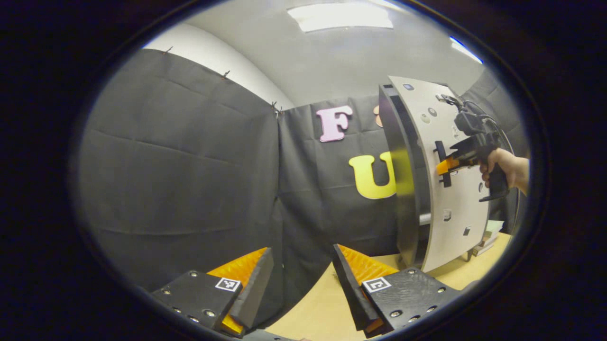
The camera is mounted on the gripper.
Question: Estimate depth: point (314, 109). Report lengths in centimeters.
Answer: 121.6 cm

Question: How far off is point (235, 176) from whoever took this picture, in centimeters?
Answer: 79.7 cm

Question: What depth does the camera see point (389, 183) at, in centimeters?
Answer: 81.9 cm

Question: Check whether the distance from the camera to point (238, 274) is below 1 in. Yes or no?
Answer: no

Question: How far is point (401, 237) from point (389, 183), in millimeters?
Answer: 389 mm

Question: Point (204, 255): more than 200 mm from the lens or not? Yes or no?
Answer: yes

